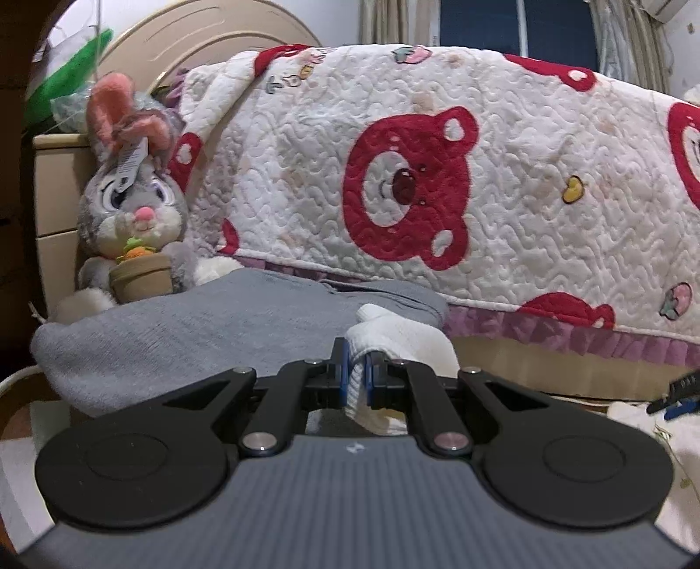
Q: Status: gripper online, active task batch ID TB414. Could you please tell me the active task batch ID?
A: The active task batch ID is TB414.
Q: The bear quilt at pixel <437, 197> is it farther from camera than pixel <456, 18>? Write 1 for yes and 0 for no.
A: 0
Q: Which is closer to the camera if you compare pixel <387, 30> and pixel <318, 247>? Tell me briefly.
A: Pixel <318, 247>, I think.
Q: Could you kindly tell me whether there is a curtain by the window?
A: Yes, there are curtains hanging beside the window.
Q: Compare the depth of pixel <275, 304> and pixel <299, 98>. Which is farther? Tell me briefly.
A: Pixel <299, 98>, I'd say.
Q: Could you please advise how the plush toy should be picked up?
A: Grip it gently around its soft body rather than pulling on its ears.
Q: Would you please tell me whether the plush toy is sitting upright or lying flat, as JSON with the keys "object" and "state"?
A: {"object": "plush toy", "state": "sitting upright"}
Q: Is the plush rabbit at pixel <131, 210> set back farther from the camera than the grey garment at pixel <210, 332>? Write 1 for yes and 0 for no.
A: 1
